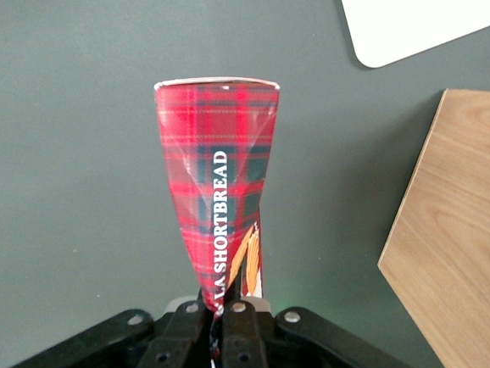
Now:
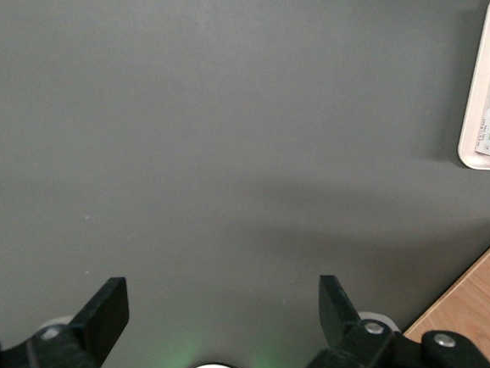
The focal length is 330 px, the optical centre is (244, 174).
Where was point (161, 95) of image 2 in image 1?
[81, 122]
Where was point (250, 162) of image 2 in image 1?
hidden
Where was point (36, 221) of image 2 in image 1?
[37, 271]
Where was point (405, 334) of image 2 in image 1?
[389, 239]
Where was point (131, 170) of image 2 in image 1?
[90, 196]
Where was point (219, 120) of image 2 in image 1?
[139, 123]
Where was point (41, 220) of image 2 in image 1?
[41, 267]
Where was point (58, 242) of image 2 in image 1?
[63, 280]
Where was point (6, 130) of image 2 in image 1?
out of view
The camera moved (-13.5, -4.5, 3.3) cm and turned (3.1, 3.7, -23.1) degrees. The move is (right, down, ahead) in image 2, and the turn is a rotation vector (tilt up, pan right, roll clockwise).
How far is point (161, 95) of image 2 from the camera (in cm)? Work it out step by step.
Same point in image 1: (81, 122)
Lens distortion: small
Without the rotation = (81, 122) rotated by (-3.1, -3.7, 23.1) degrees = (87, 73)
Shift in x = 87 − 161 = -74 px
Pixels from centre = 87 − 244 = -157 px
Depth = (focal length × move right − pixels from centre × move ahead) / shift = (330 × (-13.5) − (-157) × 3.3) / (-74) = (-4455 − (-518.1)) / (-74) = -3936.9 / (-74) = 53.2 cm
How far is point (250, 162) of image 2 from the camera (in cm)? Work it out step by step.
Same point in image 1: hidden, so can't triangulate
Depth by eye ≈ 54.8 cm
